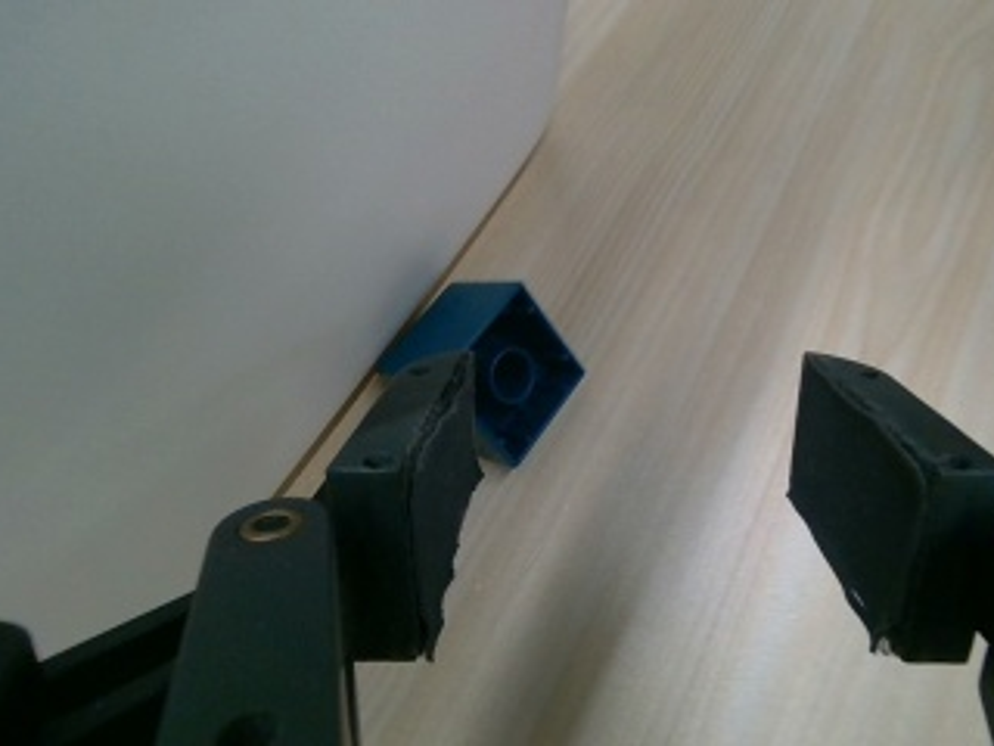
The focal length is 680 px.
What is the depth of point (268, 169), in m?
0.09
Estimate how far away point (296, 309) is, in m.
0.12
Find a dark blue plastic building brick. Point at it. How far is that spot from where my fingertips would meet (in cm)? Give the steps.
Where the fingertips would meet: at (637, 418), depth ≈ 11.4 cm
Dark blue plastic building brick: at (486, 318), depth ≈ 15.2 cm
Forward = object depth - fingertip depth = 15.2 - 11.4 = 3.8 cm
Right of the fingertips ≈ -3.1 cm
Down from the fingertips ≈ -2.0 cm
Total distance = sqrt(forward^2 + right^2 + down^2) = sqrt(3.8^2 + (-3.1)^2 + (-2.0)^2) = 5.3 cm
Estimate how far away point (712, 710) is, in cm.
14.9
